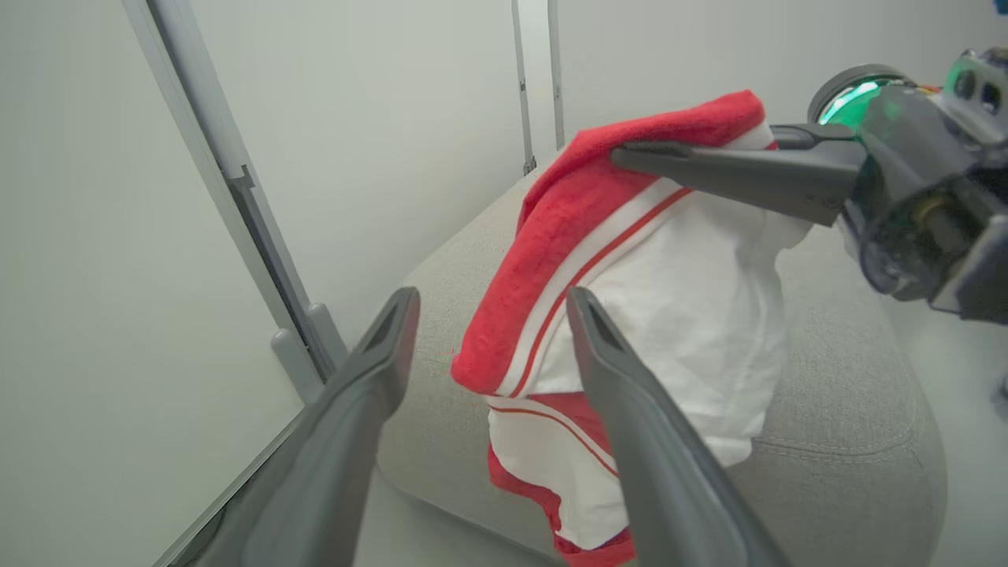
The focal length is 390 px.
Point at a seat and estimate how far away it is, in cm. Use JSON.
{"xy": [838, 479], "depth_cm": 24.5}
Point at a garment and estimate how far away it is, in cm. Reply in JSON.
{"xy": [670, 249], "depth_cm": 16.2}
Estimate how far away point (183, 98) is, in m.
0.481
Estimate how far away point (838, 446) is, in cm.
25.1
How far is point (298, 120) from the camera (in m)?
0.631
